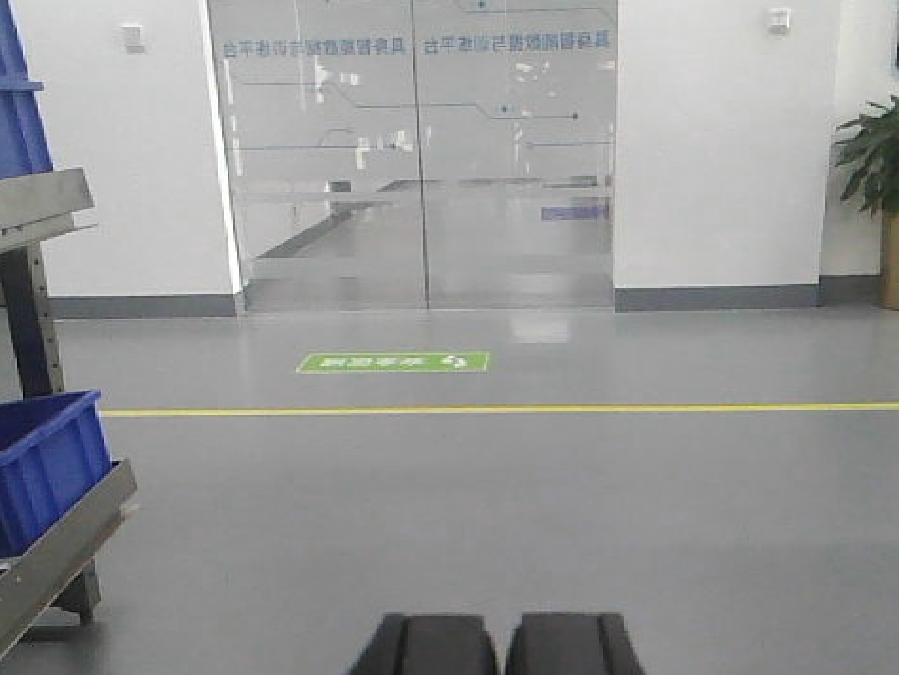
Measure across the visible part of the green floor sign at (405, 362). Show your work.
Physical size ≈ 72.7 cm
Edges: (300, 362), (490, 362)
Apparent size = 490 - 300 = 190 px
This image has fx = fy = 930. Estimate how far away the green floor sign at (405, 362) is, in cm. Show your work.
Distance from the camera = focal length × physical size / apparent size = 930 × 72.7 / 190 = 355.8 cm
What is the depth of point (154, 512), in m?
2.342
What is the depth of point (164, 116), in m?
4.033
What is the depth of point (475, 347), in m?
3.715
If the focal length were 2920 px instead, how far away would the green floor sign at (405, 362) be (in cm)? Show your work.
Distance from the camera = focal length × physical size / apparent size = 2920 × 72.7 / 190 = 1117.3 cm
